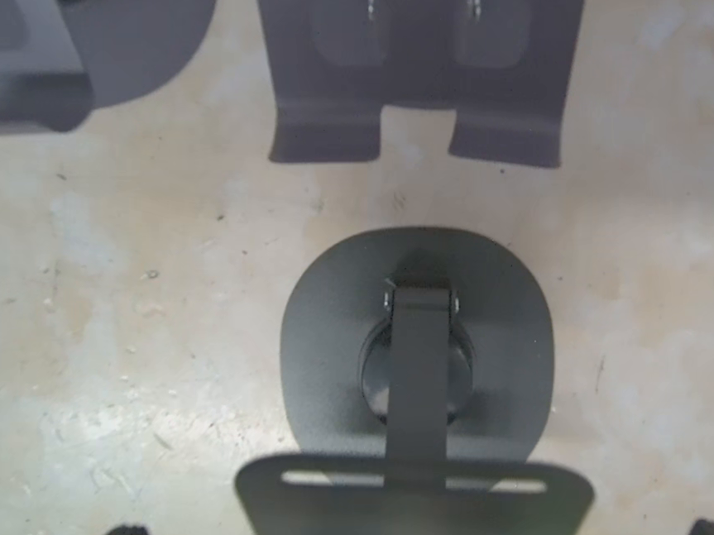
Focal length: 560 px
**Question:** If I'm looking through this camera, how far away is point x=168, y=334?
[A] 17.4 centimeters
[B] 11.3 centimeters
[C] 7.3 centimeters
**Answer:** [A]

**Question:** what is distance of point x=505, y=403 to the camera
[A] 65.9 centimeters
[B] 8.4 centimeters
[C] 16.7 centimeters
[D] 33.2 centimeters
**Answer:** [C]

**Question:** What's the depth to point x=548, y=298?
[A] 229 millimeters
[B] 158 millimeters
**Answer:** [B]

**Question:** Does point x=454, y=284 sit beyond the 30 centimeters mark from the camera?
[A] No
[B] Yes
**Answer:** [A]

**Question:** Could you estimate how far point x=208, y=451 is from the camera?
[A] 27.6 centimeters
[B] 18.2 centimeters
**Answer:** [B]

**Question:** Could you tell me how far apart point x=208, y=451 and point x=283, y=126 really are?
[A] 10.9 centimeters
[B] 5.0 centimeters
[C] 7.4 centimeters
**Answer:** [A]

